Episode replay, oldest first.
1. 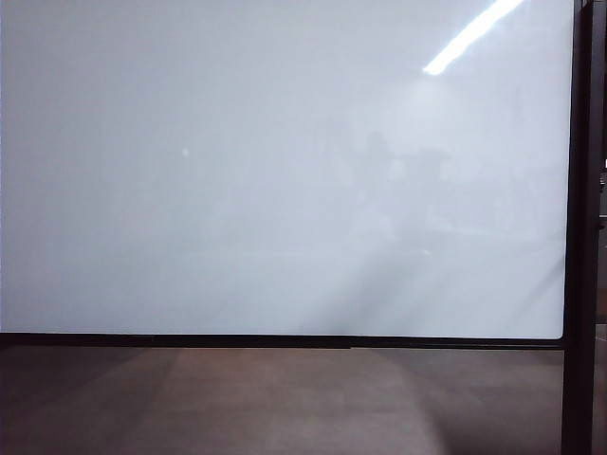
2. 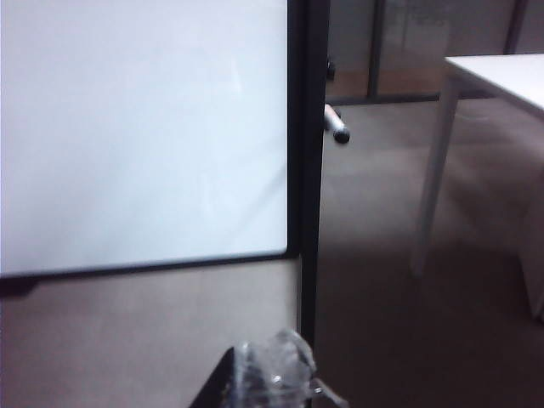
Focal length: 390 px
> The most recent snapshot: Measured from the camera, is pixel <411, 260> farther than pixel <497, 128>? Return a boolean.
false
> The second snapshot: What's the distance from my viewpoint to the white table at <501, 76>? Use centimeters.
89.0
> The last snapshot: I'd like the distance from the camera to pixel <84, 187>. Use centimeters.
42.9
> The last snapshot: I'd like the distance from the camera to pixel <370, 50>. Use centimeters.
276.4
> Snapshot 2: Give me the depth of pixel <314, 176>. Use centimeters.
44.2
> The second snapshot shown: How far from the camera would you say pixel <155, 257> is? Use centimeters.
48.7
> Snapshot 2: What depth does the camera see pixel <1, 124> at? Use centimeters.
38.5
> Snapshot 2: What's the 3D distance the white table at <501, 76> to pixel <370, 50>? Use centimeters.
204.2
